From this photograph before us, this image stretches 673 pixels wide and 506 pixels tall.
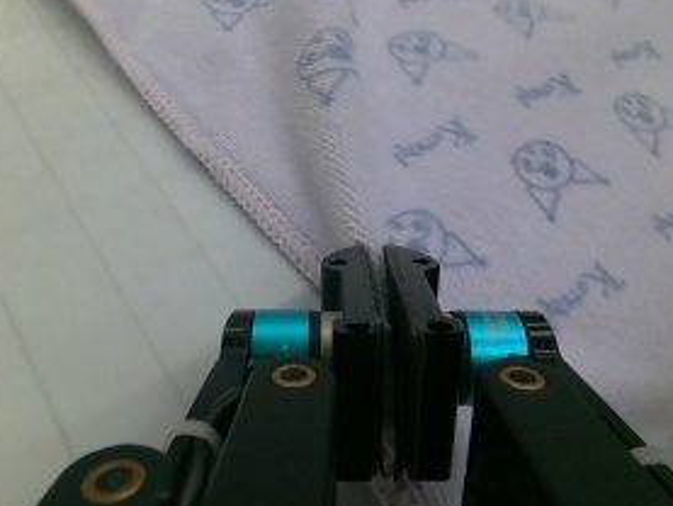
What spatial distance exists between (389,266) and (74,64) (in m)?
0.115

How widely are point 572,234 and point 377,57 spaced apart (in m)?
0.085

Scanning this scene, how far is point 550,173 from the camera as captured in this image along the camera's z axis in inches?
6.26

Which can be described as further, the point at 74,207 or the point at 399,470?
the point at 74,207

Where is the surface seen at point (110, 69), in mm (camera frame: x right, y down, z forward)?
(-64, -52, 150)

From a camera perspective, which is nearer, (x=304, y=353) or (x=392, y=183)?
(x=304, y=353)

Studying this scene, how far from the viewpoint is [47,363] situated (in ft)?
0.323

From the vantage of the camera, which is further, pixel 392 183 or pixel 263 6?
pixel 263 6

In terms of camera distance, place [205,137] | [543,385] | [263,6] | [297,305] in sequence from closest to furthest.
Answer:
[543,385] → [297,305] → [205,137] → [263,6]

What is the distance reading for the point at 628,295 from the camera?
12.7cm

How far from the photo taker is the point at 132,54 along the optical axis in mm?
150

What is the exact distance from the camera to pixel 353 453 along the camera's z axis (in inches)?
3.05

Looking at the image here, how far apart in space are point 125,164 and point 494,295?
94 mm

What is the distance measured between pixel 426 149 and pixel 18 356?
0.373 feet

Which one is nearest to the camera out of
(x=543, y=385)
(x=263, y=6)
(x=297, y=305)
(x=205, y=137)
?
(x=543, y=385)

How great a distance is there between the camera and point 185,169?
5.23 inches

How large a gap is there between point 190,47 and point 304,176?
0.217ft

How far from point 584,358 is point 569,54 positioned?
140 millimetres

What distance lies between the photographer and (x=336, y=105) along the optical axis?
146 millimetres

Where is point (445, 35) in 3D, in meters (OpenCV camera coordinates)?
(0.039, -0.078, 0.193)

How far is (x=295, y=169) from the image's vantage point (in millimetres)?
129

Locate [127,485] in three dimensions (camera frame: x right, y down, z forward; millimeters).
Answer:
(-21, 24, 53)

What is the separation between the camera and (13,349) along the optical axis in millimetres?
99
